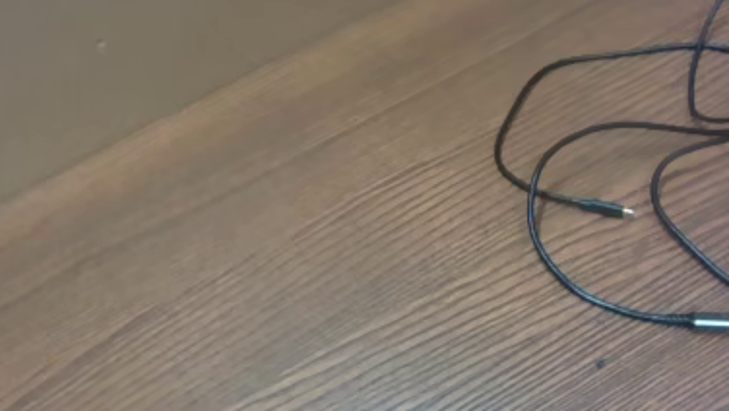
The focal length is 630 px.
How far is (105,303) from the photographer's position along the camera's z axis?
535 millimetres

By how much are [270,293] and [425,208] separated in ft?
0.483

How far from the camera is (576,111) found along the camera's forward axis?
0.576 meters

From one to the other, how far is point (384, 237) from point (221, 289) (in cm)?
14.3

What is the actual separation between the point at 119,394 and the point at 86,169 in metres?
0.301

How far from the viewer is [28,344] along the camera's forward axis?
519mm

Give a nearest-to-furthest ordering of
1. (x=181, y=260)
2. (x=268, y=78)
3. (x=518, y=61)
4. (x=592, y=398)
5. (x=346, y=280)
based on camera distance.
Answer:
(x=592, y=398)
(x=346, y=280)
(x=181, y=260)
(x=518, y=61)
(x=268, y=78)

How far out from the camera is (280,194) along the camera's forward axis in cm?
58.2

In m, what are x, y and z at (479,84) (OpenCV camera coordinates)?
(0.109, -0.117, 0.629)

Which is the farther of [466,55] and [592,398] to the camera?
[466,55]

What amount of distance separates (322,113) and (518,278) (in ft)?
0.909

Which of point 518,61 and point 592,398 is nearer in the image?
point 592,398

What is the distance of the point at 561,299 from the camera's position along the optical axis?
45.6 cm

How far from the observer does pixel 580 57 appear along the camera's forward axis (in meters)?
0.623

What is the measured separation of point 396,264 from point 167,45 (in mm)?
359

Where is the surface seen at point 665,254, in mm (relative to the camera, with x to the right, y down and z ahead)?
(208, 35, 465)

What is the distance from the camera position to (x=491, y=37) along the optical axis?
0.674m

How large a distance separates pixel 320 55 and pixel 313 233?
26.5 centimetres

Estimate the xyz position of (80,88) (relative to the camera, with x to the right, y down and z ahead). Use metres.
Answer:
(-0.303, -0.125, 0.639)

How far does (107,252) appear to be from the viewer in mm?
576

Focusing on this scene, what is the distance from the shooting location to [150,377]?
1.557ft

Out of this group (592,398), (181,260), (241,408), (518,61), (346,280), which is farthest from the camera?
(518,61)

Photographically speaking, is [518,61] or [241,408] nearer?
[241,408]
